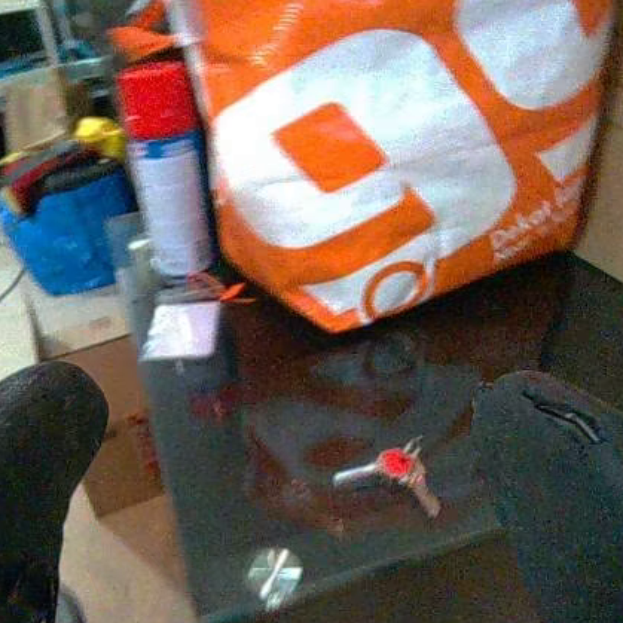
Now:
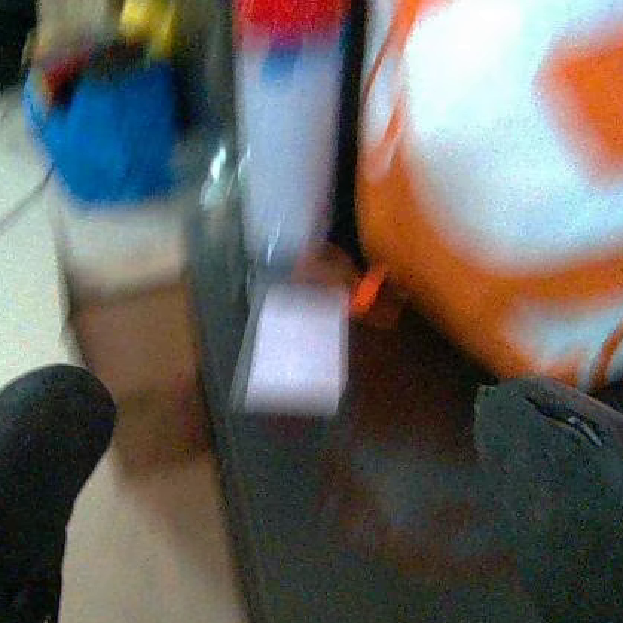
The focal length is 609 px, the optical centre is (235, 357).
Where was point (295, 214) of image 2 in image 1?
[183, 248]
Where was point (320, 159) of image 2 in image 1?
[193, 209]
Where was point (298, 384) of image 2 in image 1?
[186, 349]
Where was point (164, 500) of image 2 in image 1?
[133, 526]
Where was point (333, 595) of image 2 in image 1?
[202, 457]
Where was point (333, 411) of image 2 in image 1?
[209, 362]
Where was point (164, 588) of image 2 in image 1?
[135, 598]
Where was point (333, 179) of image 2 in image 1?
[205, 222]
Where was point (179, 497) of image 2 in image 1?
[145, 522]
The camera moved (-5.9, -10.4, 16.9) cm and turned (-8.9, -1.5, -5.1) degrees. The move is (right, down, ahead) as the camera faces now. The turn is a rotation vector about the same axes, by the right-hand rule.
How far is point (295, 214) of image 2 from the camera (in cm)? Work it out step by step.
In image 1: (183, 248)
Lens distortion: small
With the camera's turn undone = (183, 248) rotated by (8.9, 1.5, 5.1) degrees = (212, 143)
Parallax in x = 212 - 295 = -83 px
Pixels from centre = 212 - 235 = -23 px
Depth = (focal length × move right - pixels from centre × move ahead) / parallax = (609 × (-5.9) - (-23) × 16.9) / (-83) = (-3593.1 - (-388.7)) / (-83) = -3204.4 / (-83) = 38.6 cm
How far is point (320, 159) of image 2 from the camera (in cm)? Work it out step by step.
In image 1: (193, 209)
Lens distortion: small
With the camera's turn undone = (193, 209) rotated by (8.9, 1.5, 5.1) degrees = (226, 102)
Parallax in x = 226 - 320 = -94 px
Pixels from centre = 226 - 235 = -9 px
Depth = (focal length × move right - pixels from centre × move ahead) / parallax = (609 × (-5.9) - (-9) × 16.9) / (-94) = (-3593.1 - (-152.1)) / (-94) = -3441 / (-94) = 36.6 cm
